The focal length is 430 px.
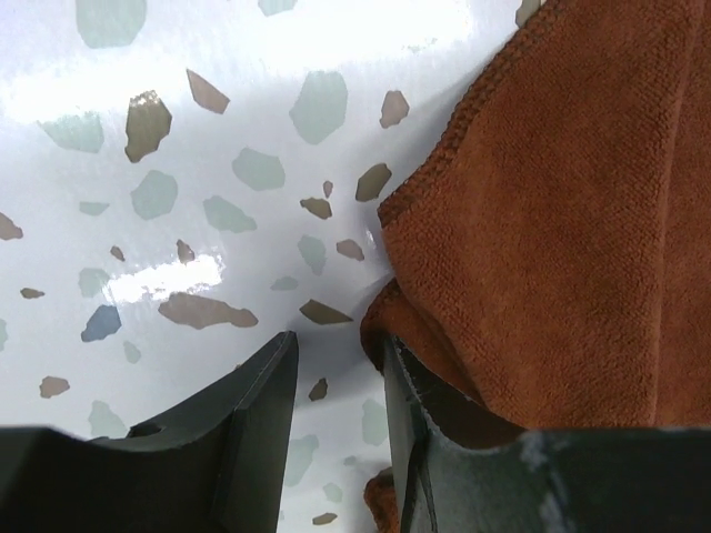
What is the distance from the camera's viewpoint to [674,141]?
0.457ft

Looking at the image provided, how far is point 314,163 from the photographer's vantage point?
0.434 ft

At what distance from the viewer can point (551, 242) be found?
0.479 feet

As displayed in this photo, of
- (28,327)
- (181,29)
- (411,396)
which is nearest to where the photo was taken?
(411,396)

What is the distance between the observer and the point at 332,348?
0.507 feet

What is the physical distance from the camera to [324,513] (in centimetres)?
18.0

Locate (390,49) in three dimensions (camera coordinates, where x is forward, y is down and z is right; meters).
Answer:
(0.125, -0.064, 0.008)

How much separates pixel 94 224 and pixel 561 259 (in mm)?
151

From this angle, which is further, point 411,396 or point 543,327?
point 543,327

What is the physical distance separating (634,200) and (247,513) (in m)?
0.146

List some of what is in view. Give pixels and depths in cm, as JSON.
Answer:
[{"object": "towel", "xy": [556, 211], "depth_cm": 14.2}]

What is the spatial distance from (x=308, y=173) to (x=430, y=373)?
70 mm

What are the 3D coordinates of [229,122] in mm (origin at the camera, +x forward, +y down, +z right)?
(125, -43, -39)

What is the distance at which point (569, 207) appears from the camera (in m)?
0.142

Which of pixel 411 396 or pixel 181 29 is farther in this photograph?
pixel 181 29

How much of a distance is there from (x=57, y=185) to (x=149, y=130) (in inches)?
1.24

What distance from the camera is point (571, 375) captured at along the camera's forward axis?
16.2 centimetres

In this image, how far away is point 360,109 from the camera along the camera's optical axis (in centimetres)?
12.9
